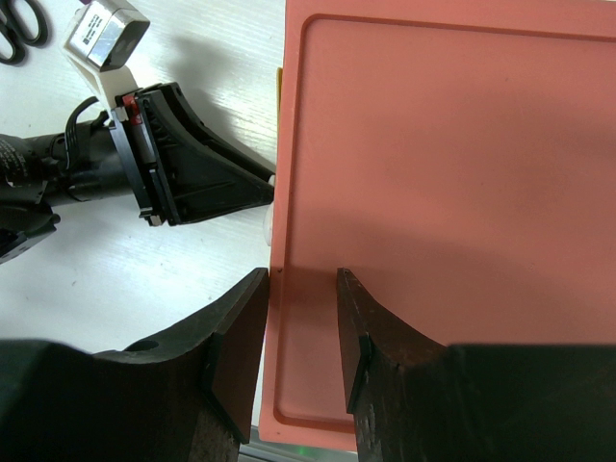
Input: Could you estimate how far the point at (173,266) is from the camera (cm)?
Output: Somewhere near 38.4 cm.
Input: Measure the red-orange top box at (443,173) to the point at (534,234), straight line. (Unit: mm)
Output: My estimate is 43 mm.
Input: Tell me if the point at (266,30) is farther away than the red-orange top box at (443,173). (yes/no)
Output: Yes
